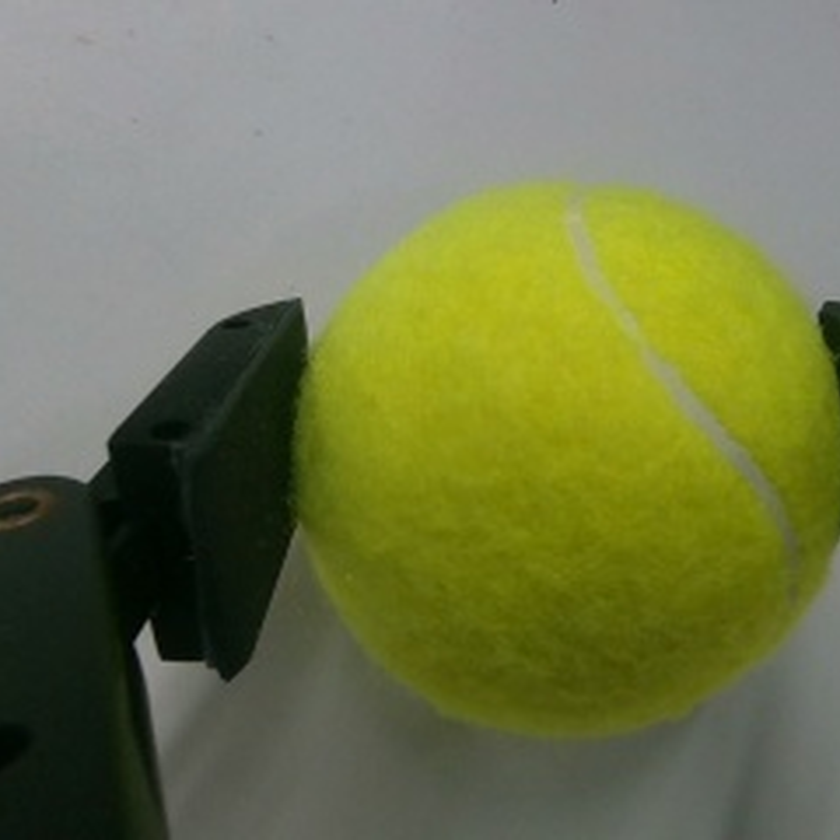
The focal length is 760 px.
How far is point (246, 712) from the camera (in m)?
0.11
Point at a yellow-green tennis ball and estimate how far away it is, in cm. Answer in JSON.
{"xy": [568, 446], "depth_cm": 7.6}
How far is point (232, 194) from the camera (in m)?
0.14
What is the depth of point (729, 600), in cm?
8.0
